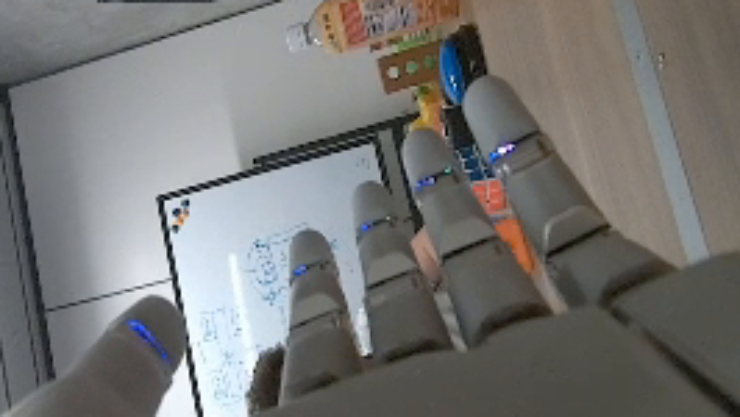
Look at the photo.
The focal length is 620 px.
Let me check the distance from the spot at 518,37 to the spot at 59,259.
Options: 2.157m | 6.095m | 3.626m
2.157m

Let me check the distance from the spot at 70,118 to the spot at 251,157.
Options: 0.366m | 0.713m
0.713m

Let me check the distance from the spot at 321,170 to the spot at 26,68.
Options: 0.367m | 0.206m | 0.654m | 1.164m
1.164m

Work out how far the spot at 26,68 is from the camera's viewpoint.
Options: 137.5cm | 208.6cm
208.6cm

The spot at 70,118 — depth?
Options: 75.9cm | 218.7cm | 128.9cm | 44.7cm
218.7cm

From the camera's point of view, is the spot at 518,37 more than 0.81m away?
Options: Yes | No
No

